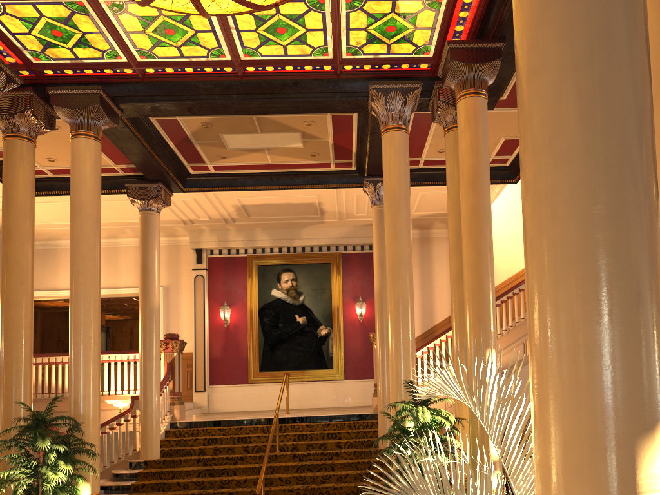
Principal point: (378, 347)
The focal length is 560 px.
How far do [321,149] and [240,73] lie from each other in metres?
2.68

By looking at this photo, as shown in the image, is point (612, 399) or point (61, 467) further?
point (61, 467)

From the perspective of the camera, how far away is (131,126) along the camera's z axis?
8.06 m

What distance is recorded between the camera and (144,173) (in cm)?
968

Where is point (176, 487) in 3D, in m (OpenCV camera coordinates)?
(-3.22, 2.31, 9.23)

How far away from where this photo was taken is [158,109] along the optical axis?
7498 mm

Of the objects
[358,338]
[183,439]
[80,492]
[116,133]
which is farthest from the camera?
[358,338]

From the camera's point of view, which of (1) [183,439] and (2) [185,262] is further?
(2) [185,262]

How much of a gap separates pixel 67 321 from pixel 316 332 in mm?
8245

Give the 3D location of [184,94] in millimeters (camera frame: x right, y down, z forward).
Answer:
(-2518, -3299, 7310)

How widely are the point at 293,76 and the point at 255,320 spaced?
27.7 feet

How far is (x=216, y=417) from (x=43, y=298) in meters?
7.17

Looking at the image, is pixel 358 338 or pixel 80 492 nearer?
pixel 80 492

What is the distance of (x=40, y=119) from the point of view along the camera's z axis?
23.2 ft

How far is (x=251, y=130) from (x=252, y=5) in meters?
3.58

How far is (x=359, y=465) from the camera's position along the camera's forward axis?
9667 mm

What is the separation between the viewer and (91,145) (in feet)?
23.1

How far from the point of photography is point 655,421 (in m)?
1.36

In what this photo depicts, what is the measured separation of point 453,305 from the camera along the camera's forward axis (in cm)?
714

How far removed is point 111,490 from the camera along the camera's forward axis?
920 cm

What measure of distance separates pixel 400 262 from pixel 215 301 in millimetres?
9186

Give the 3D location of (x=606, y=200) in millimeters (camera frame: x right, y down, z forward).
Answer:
(566, -363, 1380)

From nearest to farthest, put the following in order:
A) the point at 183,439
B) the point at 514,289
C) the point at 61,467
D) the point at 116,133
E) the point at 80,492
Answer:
the point at 61,467, the point at 80,492, the point at 116,133, the point at 183,439, the point at 514,289
